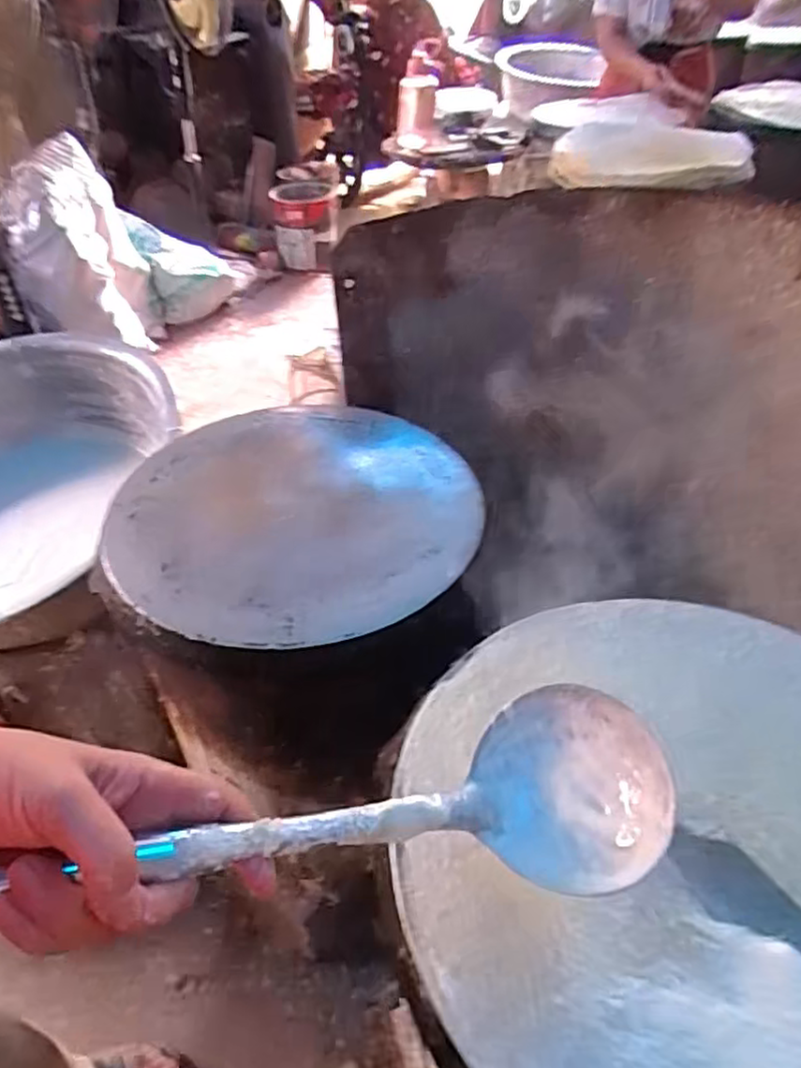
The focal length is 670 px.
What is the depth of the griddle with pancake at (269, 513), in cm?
67.7
